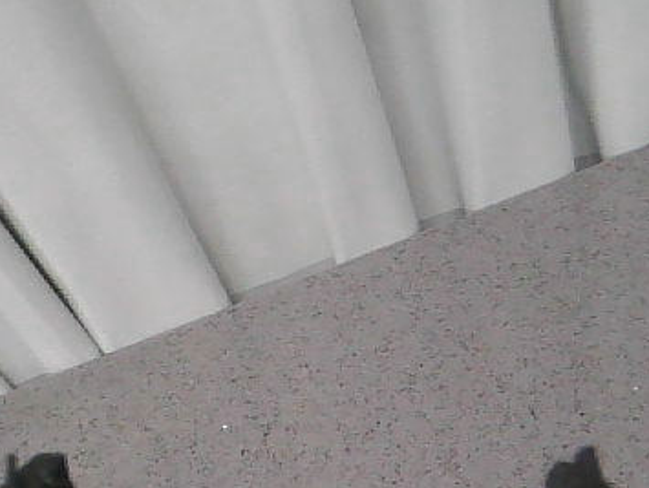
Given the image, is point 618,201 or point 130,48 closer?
point 130,48

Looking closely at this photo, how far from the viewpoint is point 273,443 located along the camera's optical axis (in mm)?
597

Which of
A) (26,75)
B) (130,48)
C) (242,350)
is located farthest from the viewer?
(242,350)

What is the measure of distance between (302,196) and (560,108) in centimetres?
20.2

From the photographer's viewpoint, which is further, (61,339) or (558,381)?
(61,339)

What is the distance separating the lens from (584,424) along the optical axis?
55.6 cm

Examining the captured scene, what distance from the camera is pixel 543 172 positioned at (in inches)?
27.86

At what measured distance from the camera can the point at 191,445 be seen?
610 millimetres

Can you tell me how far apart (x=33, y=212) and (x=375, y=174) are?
0.780 feet

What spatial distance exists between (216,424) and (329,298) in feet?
0.423

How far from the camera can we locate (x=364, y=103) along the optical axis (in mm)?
611

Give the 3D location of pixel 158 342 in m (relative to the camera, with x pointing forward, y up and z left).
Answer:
(0.684, -0.075, 0.127)

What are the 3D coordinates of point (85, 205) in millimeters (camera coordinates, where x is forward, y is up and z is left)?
(594, 25, 158)

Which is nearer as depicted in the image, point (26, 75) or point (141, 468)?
point (26, 75)

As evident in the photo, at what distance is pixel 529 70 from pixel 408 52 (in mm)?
88

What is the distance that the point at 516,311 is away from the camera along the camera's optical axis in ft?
2.064

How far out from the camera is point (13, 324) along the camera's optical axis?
0.647m

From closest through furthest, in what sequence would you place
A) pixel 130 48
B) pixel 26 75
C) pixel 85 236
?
1. pixel 26 75
2. pixel 130 48
3. pixel 85 236

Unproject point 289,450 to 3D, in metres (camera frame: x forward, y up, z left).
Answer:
(0.590, -0.136, 0.023)

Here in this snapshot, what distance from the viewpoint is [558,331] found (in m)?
0.609

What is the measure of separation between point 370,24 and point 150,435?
319 mm

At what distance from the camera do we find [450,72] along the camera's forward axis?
623 millimetres

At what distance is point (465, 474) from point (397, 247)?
0.205 metres
